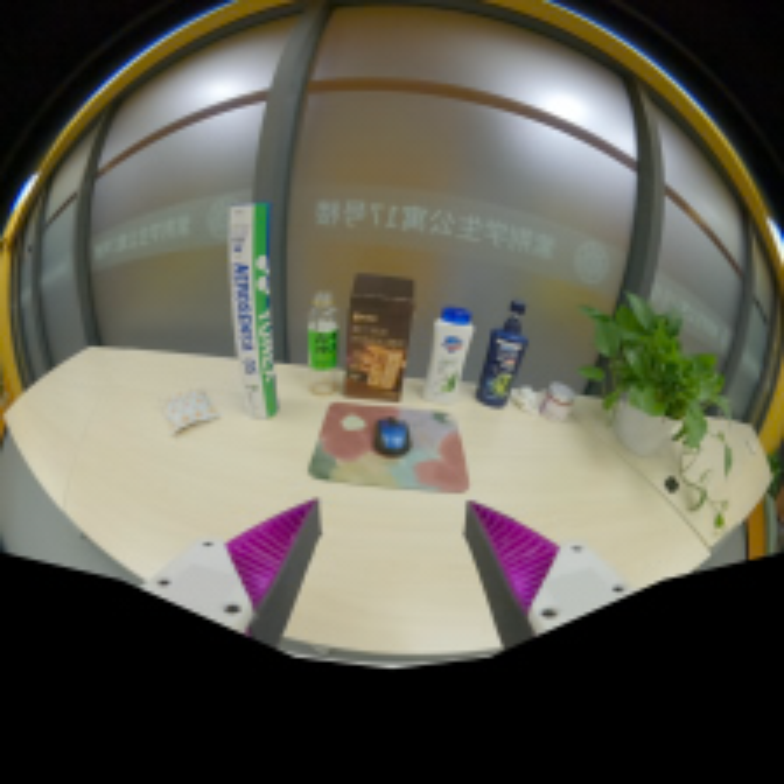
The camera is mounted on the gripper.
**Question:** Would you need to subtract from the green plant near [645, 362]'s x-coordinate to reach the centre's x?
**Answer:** yes

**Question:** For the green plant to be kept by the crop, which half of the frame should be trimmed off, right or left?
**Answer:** left

